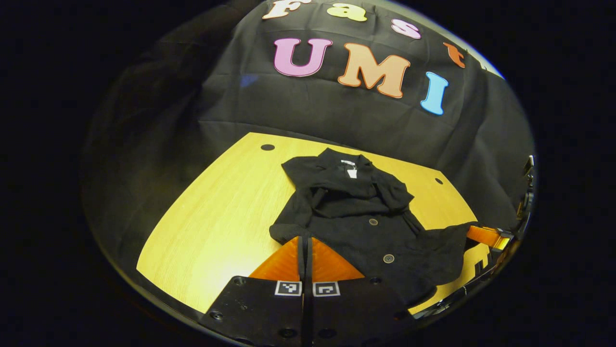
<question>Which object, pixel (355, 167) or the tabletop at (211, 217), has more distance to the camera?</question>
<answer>Pixel (355, 167) is deeper.</answer>
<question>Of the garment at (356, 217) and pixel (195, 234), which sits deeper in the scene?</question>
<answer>I think the garment at (356, 217).</answer>
